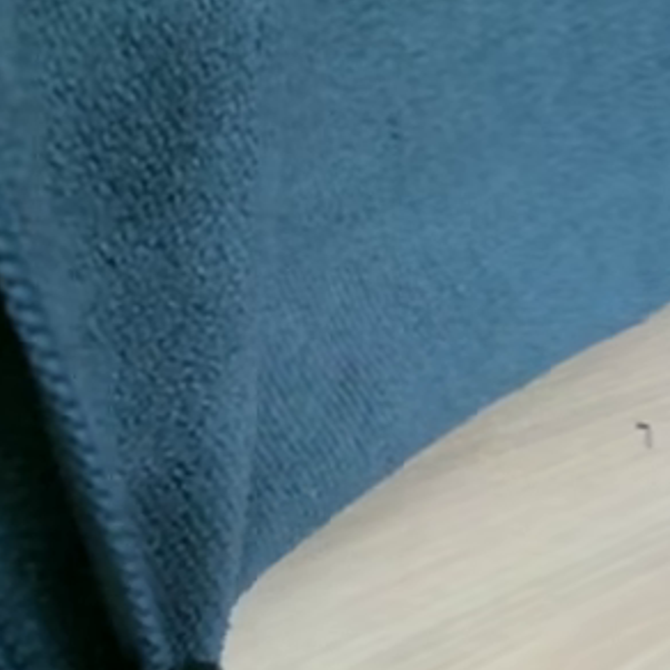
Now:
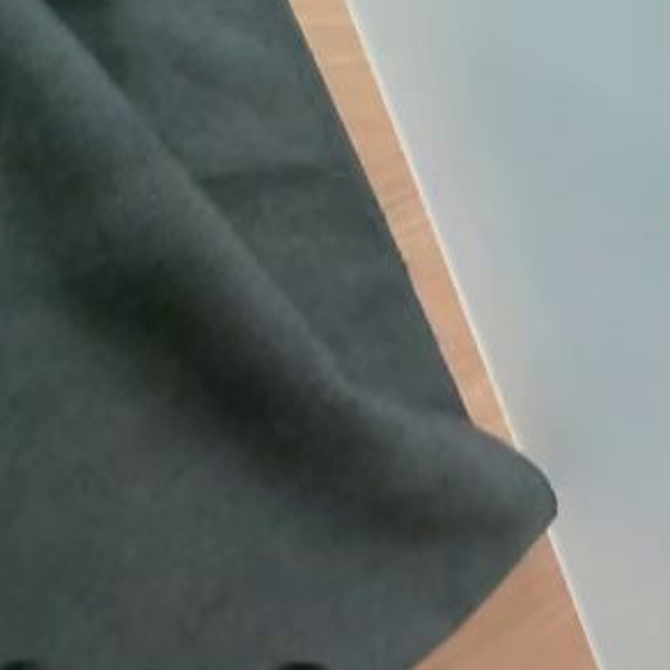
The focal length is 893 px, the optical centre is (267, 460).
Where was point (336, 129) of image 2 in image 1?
out of view
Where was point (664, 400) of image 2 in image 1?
out of view
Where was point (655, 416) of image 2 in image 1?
out of view
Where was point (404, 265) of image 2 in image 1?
out of view
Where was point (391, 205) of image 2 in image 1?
out of view
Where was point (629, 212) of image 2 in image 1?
out of view
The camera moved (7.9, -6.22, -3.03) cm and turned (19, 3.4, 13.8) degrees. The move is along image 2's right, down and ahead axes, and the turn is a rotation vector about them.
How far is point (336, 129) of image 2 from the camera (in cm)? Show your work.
Same point in image 1: out of view, so can't triangulate
Depth by eye ≈ 33.5 cm
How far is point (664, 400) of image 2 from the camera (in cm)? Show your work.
Same point in image 1: out of view, so can't triangulate
Depth by eye ≈ 30.0 cm
